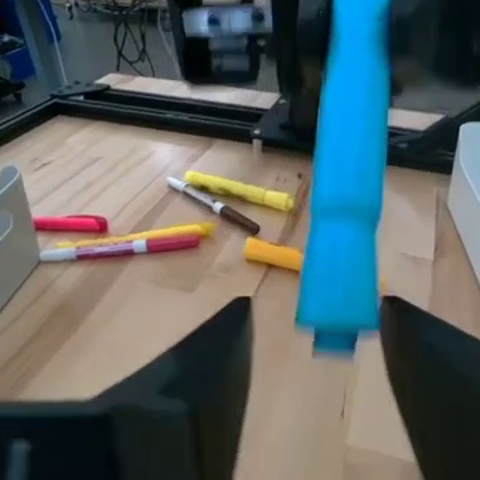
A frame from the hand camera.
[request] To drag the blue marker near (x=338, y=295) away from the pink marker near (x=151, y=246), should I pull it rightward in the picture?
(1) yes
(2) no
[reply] (1)
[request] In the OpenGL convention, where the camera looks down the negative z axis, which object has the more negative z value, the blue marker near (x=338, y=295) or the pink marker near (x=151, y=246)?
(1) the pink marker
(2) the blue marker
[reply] (1)
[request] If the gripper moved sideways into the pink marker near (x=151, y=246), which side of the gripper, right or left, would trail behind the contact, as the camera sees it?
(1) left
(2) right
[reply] (2)
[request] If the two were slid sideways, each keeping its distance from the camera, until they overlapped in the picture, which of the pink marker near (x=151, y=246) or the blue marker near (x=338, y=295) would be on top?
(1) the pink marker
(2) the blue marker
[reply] (2)
